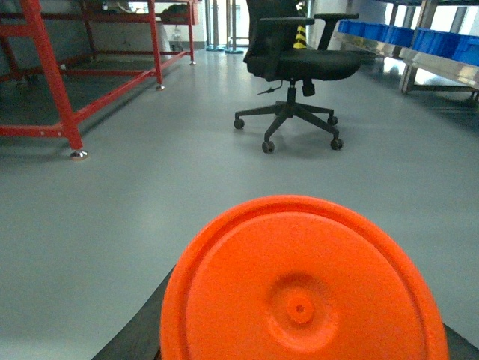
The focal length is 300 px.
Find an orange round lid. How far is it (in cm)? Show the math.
Location: (303, 289)
Endpoints: (171, 277), (422, 277)
Span in pixels = 422 - 171 = 251 px
Actual span: about 5.7 cm
Depth = focal length * actual span / span in pixels = 300 * 5.7 / 251 = 6.8 cm
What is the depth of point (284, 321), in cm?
6.7
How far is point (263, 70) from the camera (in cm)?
146.6
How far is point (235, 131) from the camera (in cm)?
179.5
